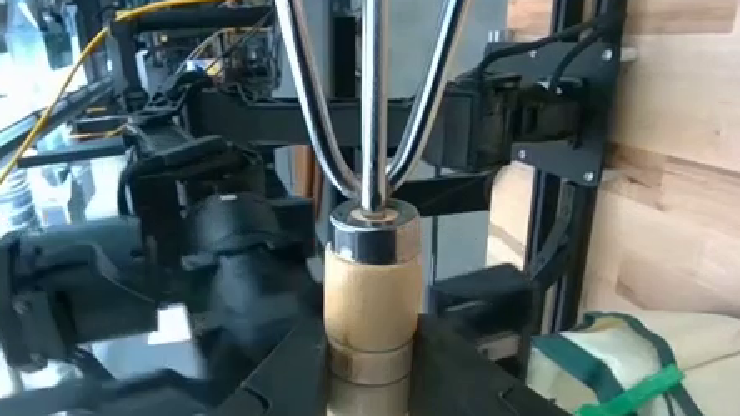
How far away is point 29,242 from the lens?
0.209 meters

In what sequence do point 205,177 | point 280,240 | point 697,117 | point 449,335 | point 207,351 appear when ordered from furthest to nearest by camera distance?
point 697,117
point 205,177
point 280,240
point 207,351
point 449,335

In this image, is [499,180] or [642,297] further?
[499,180]

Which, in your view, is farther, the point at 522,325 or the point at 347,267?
the point at 522,325

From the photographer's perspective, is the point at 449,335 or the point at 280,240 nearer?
the point at 449,335

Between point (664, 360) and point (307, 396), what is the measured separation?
0.354m

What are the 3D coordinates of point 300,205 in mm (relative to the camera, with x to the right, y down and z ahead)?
(-37, -1, 286)

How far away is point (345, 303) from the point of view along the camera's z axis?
0.092 m

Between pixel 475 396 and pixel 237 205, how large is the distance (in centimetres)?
18.3

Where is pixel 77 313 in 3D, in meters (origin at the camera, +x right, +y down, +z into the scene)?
(-0.123, 0.044, 0.213)

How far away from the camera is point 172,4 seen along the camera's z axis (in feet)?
3.874

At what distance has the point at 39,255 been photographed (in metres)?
0.206

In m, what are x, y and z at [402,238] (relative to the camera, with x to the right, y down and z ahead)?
(0.005, 0.005, 0.090)

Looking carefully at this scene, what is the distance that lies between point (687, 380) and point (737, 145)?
6.89 inches

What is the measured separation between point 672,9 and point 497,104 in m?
0.144

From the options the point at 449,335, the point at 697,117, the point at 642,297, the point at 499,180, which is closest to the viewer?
the point at 449,335

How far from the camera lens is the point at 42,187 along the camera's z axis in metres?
4.997

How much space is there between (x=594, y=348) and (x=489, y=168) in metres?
0.187

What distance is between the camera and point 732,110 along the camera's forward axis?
0.417m

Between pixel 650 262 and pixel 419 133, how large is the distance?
468 millimetres

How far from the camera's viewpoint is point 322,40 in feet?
2.932

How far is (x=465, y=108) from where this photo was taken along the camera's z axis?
1.557 ft

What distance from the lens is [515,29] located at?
0.649 m
